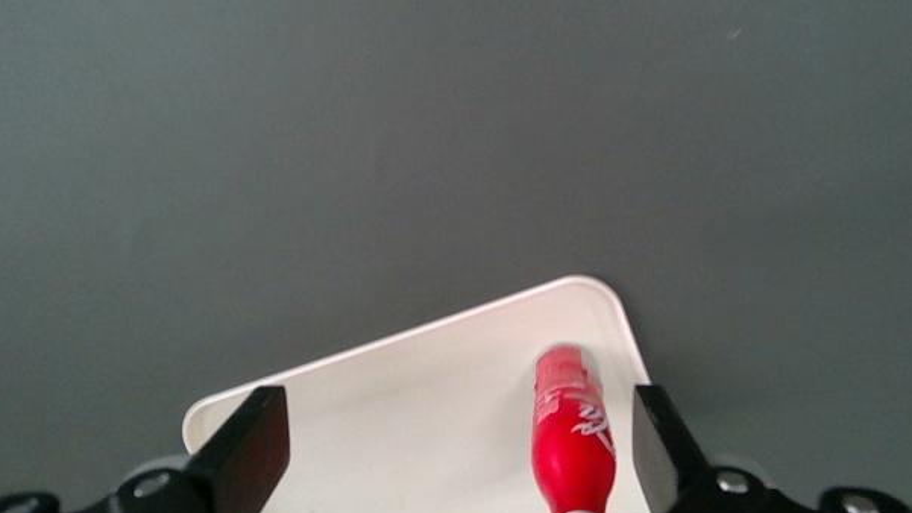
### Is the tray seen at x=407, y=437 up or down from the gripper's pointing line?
Down

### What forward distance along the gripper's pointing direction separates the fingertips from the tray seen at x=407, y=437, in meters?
0.28 meters

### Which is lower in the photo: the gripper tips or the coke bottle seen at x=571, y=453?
The coke bottle seen at x=571, y=453

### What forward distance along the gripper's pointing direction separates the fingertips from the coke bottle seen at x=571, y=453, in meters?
0.11 meters

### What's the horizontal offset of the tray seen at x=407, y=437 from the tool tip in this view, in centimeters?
Left by 6 centimeters

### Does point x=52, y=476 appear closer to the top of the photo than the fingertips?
No

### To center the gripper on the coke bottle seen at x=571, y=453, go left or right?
Right

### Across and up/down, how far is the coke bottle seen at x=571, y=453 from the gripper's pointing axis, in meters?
Right by 0.05 meters, then down by 0.09 meters

